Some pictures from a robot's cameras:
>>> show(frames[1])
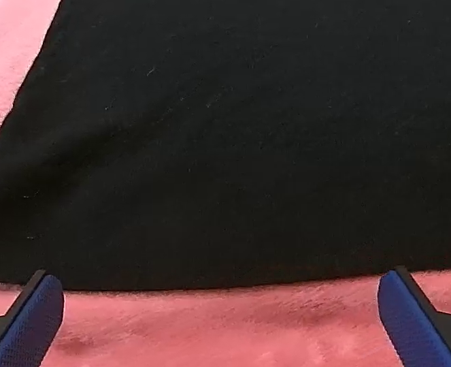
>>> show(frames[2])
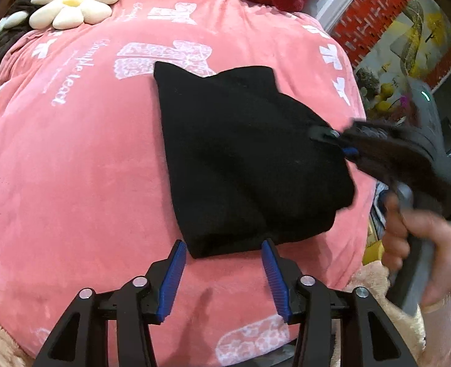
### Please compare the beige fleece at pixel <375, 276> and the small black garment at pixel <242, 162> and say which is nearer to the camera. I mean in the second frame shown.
The small black garment

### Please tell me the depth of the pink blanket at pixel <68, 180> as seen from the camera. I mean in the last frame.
About 15.3 cm

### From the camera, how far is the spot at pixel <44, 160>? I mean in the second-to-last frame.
About 19.7 cm

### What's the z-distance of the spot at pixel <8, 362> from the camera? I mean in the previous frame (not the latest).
About 7.7 cm

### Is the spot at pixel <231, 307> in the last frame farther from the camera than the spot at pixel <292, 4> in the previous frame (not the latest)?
No

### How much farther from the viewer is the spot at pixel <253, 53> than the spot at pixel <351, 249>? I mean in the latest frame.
About 25.1 cm

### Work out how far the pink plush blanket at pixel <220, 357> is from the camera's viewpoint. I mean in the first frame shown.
About 16.5 cm

